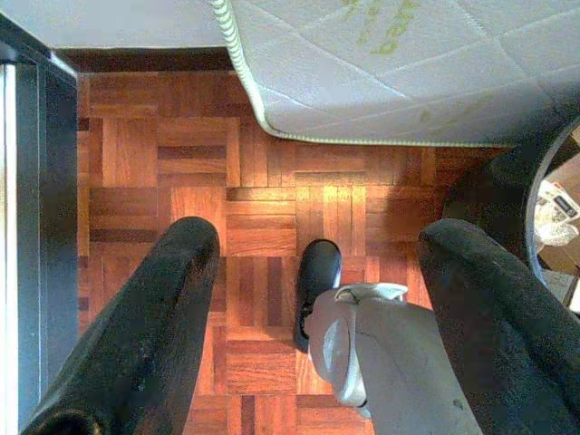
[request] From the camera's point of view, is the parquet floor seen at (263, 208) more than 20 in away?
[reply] yep
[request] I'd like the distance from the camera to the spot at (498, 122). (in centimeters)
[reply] 47.4 cm
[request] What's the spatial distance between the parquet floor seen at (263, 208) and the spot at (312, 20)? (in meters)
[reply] 0.422 m
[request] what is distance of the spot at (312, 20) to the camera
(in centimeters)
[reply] 24.5 cm
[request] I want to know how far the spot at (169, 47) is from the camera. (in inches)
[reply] 22.7 in
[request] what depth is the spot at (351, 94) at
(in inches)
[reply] 15.1 in
